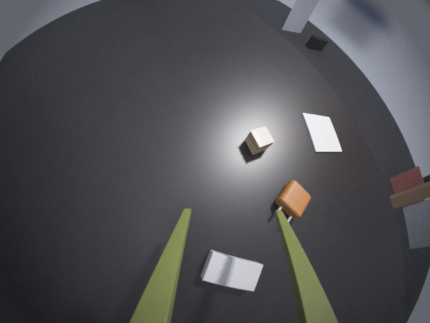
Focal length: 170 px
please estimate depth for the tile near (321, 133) It's roughly 10.3 inches from the lens.
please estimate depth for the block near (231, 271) It's roughly 5.9 inches from the lens.
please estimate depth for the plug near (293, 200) It's roughly 7.5 inches from the lens.
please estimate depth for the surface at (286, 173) It's roughly 8.8 inches from the lens.
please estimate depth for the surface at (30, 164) It's roughly 6.2 inches from the lens.
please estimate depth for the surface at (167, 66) It's roughly 10.2 inches from the lens.
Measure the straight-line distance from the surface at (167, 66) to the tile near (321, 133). About 11.7 inches.
